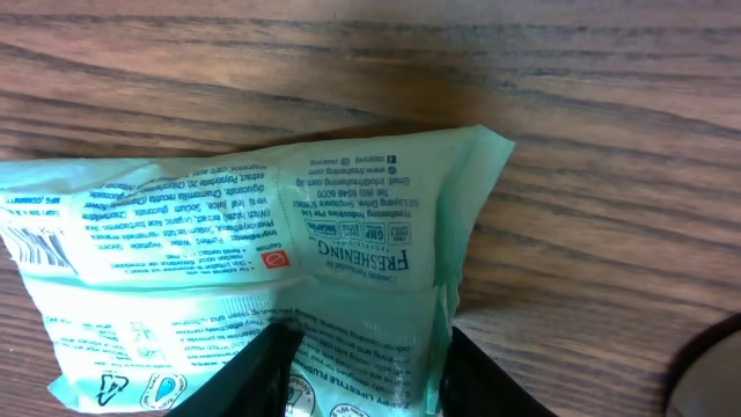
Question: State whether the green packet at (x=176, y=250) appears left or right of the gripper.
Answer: Left.

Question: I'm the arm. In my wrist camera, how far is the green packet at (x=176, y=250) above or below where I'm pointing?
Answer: Up 2.3 cm.

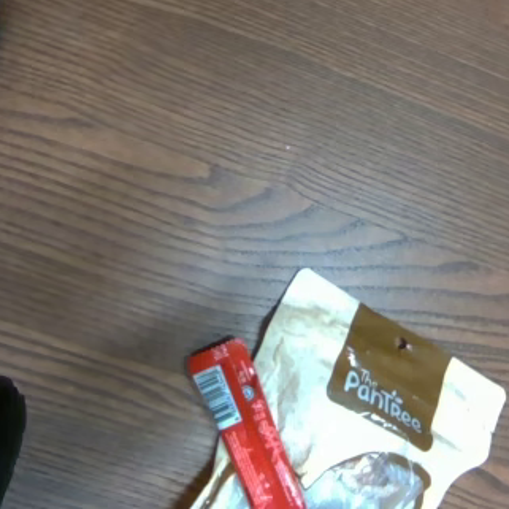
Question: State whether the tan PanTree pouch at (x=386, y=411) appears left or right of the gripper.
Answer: Right.

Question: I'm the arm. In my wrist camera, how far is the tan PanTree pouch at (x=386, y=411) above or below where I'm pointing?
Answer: Down 15.1 cm.

